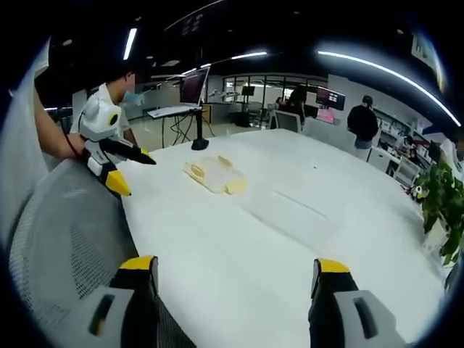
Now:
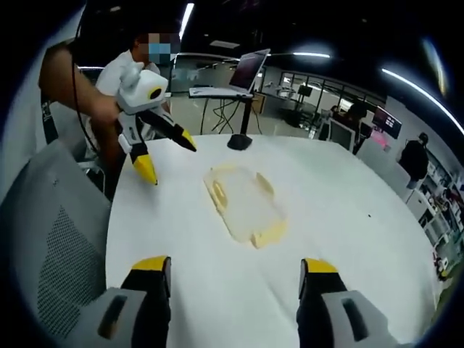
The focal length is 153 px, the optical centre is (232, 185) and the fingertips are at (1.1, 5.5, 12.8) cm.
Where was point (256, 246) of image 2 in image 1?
[229, 193]
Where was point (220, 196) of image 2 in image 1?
[198, 173]
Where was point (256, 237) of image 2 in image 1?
[228, 188]
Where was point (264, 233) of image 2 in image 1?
[232, 183]
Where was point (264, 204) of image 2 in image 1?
[228, 172]
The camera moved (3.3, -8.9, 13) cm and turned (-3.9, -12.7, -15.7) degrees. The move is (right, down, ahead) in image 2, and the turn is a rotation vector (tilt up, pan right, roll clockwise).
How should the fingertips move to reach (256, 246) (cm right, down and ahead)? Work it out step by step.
Same point in image 1: (229, 193)
Lens distortion: too large to triangulate
Depth ~ 21.1 cm
Right of the camera ~ 3.4 cm
Down from the camera ~ 9.1 cm
Offset = (right, down, depth) - fingertips = (3.4, 9.1, 21.1) - (1.1, 5.5, 12.8) = (2.3, 3.6, 8.3) cm
Between the fingers? no
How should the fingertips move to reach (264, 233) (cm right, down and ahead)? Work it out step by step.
Same point in image 1: (232, 183)
Lens distortion: small
Without the rotation = (232, 183) rotated by (3.9, 12.7, 15.7) degrees = (268, 177)
Disparity in y = 177 - 233 = -56 px
Pixels from centre = 177 - 185 = -8 px
Depth = (focal length * move down - pixels from centre * move ahead) / disparity = (153 * (-8.9) - (-8) * 13) / (-56) = (-1361.7 - (-104)) / (-56) = -1257.7 / (-56) = 22.5 cm
Right of the camera ~ 4.9 cm
Down from the camera ~ 7.4 cm
Offset = (right, down, depth) - fingertips = (4.9, 7.4, 22.5) - (1.1, 5.5, 12.8) = (3.8, 1.9, 9.7) cm
Between the fingers? no
